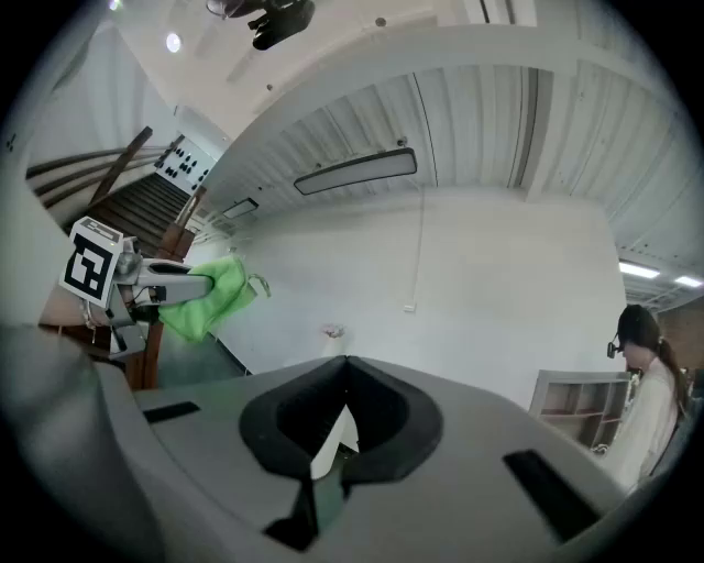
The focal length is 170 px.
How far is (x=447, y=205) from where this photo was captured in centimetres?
136.4

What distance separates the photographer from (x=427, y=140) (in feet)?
3.53

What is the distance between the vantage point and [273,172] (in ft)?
6.06

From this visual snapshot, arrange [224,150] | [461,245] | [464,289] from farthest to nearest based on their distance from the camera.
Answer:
1. [224,150]
2. [461,245]
3. [464,289]

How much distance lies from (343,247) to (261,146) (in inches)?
59.75

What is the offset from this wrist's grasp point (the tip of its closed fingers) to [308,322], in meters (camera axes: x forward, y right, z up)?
(1.527, -0.402, -0.416)

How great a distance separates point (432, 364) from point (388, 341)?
363 mm

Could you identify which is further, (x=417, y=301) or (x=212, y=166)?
(x=212, y=166)

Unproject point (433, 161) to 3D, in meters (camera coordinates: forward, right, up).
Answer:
(1.240, 0.774, 1.052)

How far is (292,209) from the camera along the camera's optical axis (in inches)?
102.79

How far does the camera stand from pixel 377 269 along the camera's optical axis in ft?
4.85

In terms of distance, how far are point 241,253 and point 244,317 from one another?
4.845 ft

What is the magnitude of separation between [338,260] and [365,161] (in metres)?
0.97

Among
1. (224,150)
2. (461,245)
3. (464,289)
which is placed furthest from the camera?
(224,150)

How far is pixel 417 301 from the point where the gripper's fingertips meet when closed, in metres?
1.25

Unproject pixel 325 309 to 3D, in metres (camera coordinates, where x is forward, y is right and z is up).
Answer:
(1.598, -0.232, -0.322)

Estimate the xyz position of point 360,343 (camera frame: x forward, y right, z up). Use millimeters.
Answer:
(1315, 94, -553)

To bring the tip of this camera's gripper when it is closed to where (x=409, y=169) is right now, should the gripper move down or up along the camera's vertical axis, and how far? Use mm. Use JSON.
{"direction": "up", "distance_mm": 832}

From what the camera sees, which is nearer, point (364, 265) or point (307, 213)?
point (364, 265)

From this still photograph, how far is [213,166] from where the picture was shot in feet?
5.20

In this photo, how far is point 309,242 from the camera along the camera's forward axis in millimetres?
2068

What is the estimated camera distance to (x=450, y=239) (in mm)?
1252

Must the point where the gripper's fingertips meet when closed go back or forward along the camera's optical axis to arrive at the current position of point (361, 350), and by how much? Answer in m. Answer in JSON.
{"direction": "forward", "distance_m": 1.182}

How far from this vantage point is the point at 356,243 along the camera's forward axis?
1699mm

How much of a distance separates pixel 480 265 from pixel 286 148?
84.63 inches

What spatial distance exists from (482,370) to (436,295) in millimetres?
622
